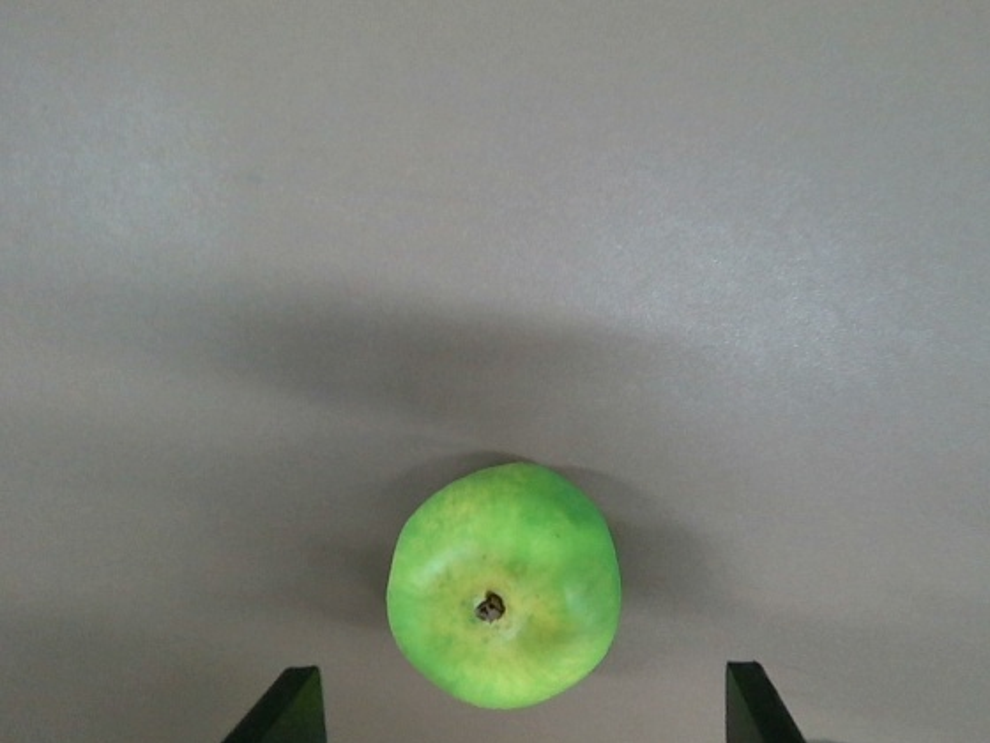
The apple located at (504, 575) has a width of 71 mm.
